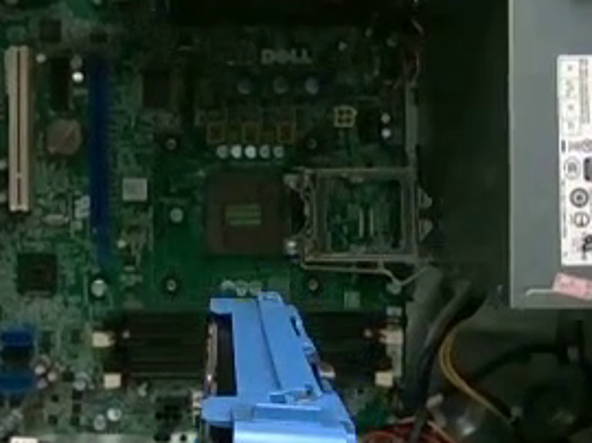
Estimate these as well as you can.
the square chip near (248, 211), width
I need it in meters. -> Close to 0.043 m.
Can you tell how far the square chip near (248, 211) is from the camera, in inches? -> It's roughly 18.0 in from the lens.
